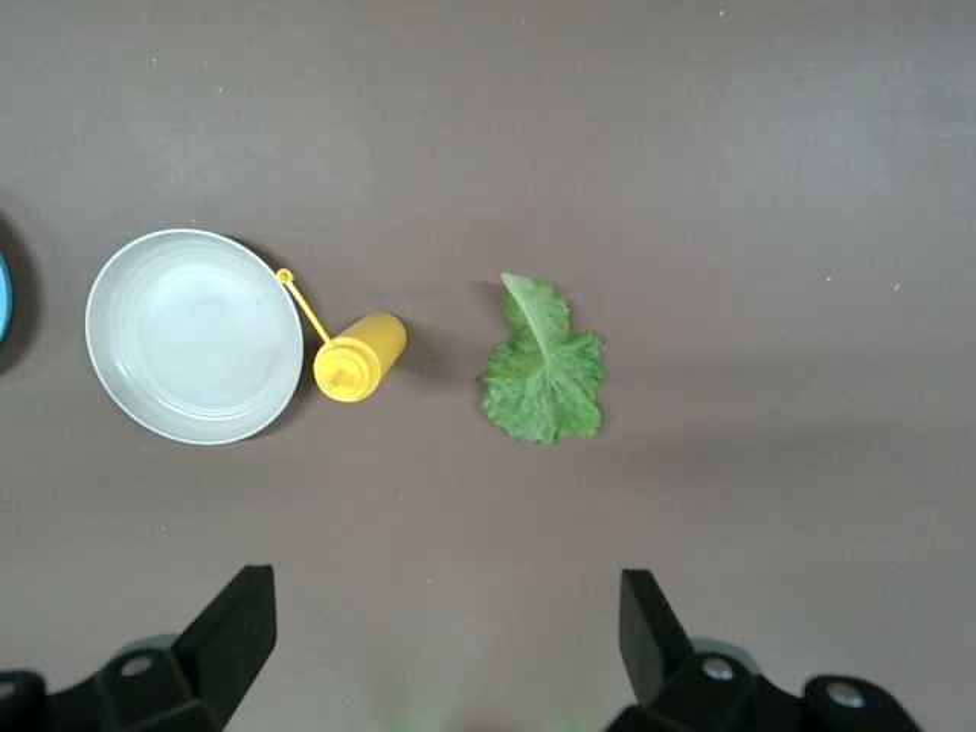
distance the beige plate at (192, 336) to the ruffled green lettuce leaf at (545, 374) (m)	0.33
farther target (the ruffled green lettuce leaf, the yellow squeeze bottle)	ruffled green lettuce leaf
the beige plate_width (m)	0.20
